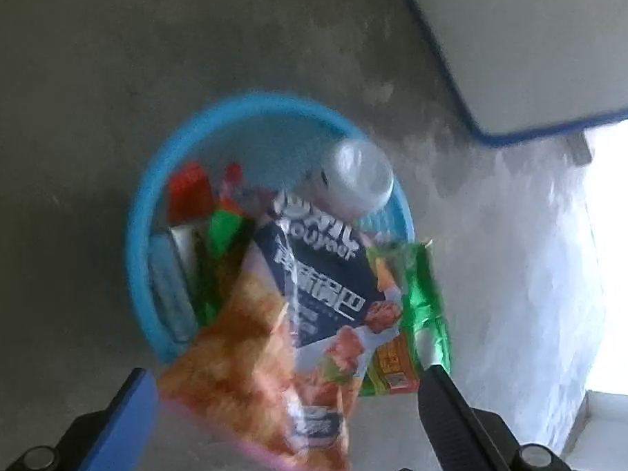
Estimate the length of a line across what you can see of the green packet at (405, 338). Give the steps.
Actual span ~ 12.1 cm
Endpoints: (405, 242), (405, 392)
Span in the image = 392 - 242 = 150 px
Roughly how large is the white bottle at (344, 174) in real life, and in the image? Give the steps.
Actual span ~ 6.0 cm
Endpoints: (323, 157), (383, 206)
Span in the image = sqrt((383 - 323)**2 + (206 - 157)**2) = 77 px
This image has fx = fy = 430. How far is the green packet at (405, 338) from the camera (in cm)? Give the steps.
Distance = focal length * actual span / span in the image = 430 * 12.1 / 150 = 34.7 cm
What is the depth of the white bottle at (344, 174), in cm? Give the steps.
Distance = focal length * actual span / span in the image = 430 * 6.0 / 77 = 33.5 cm
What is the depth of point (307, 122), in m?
0.328
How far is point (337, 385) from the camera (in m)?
0.272
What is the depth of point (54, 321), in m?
0.404
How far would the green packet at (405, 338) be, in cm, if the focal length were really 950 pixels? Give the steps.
Distance = focal length * actual span / span in the image = 950 * 12.1 / 150 = 76.6 cm
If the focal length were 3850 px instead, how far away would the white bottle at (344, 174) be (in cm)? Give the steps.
Distance = focal length * actual span / span in the image = 3850 * 6.0 / 77 = 300.0 cm
